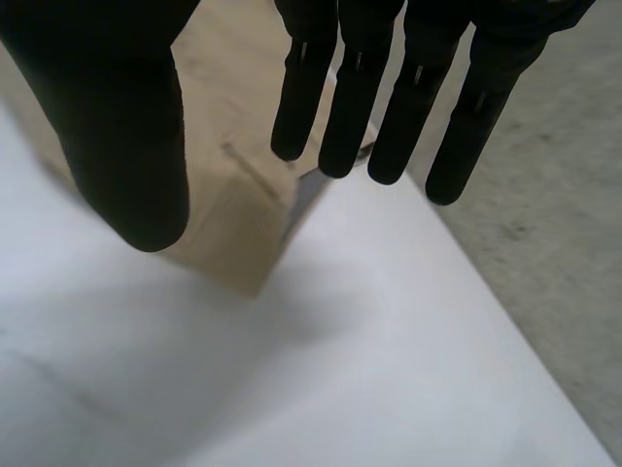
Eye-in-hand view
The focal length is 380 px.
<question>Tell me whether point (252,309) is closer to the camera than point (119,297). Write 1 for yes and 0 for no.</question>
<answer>0</answer>
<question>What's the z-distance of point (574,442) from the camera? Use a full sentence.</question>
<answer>The distance between the lens and point (574,442) is 38.3 cm.</answer>
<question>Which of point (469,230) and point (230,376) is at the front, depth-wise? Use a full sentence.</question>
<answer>Point (469,230) and point (230,376) differ in depth, and the closer of them is point (230,376).</answer>
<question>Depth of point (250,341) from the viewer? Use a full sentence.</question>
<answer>Relative to the camera, point (250,341) sits at a depth of 19.1 cm.</answer>
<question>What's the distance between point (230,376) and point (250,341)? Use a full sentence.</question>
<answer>Point (230,376) and point (250,341) are 2.3 cm apart.</answer>
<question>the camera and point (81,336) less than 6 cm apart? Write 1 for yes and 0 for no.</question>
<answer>0</answer>
